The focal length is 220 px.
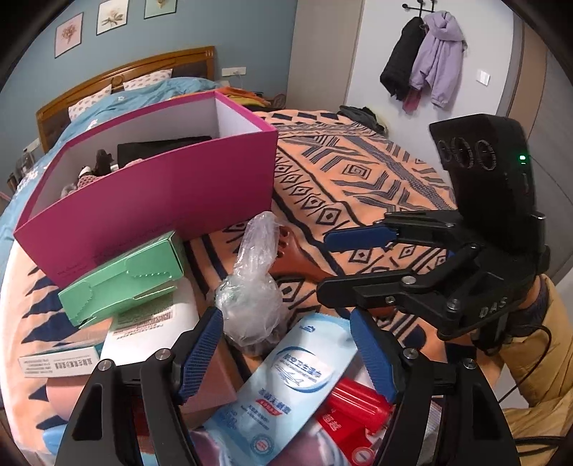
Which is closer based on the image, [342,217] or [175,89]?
[342,217]

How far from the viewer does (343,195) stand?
0.31 meters

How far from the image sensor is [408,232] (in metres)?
0.16

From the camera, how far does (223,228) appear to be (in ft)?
0.80

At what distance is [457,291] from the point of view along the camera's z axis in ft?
0.25

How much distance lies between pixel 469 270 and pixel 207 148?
209mm

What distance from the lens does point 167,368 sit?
0.07m

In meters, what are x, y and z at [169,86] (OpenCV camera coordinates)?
(-0.855, -1.203, 1.084)

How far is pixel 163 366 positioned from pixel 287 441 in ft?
0.30

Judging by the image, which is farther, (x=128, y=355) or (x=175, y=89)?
(x=175, y=89)

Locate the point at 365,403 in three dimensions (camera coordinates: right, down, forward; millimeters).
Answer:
(51, 98, 113)

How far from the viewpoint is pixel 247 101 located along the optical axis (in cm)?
80.5

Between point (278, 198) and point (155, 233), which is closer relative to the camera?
point (155, 233)

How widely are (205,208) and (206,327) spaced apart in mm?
146

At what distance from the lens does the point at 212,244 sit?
22.8 centimetres

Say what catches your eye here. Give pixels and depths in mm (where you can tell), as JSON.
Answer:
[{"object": "red tube", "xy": [358, 405], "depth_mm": 113}, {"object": "knotted clear plastic bag", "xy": [253, 290]}, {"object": "green carton", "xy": [122, 280], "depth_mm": 111}, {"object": "open pink box", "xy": [150, 201], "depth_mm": 166}, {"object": "small white carton", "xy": [57, 362]}, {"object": "white bottle", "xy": [150, 323], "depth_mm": 107}]

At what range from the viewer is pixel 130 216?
162 mm

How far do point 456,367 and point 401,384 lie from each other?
2.9cm
